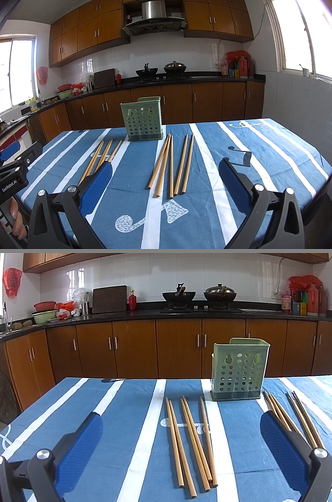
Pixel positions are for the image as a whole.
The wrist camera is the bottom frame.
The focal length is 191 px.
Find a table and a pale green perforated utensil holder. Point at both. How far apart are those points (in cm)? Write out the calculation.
Table: pixel (121, 468), depth ~ 24.6 cm
Pale green perforated utensil holder: pixel (239, 368), depth ~ 42.5 cm
Gap in the image plane ~ 26.8 cm
Depth gap = 42.5 - 24.6 = 17.9 cm
Total distance = sqrt(gap in the image plane**2 + depth gap**2) = sqrt(26.8**2 + 17.9**2) = 32.2 cm
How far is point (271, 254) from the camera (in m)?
1.776
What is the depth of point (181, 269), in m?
1.897
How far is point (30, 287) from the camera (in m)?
1.715
